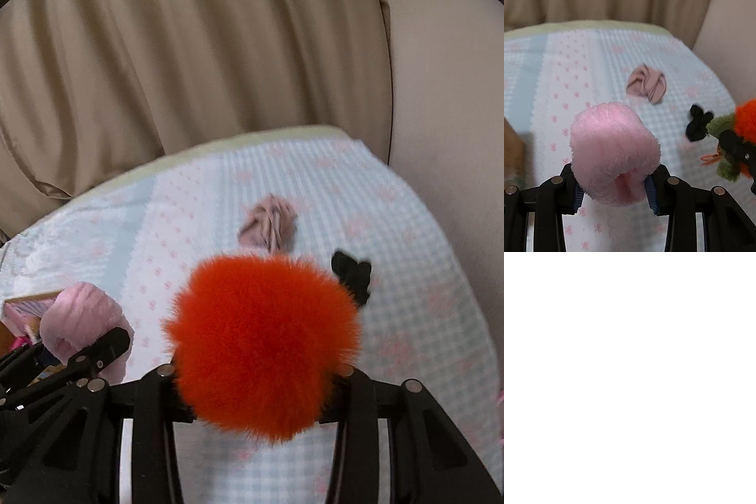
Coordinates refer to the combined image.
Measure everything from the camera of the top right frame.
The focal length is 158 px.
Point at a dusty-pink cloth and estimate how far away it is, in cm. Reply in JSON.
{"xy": [648, 84], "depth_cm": 32.7}
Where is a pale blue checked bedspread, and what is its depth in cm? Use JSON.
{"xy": [513, 77], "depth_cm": 32.7}
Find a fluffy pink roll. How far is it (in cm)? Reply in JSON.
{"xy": [613, 149], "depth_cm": 7.6}
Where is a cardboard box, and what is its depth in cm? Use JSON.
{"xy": [511, 139], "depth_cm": 19.5}
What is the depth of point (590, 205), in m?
0.194
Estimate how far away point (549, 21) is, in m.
0.590
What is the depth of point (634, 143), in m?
0.078
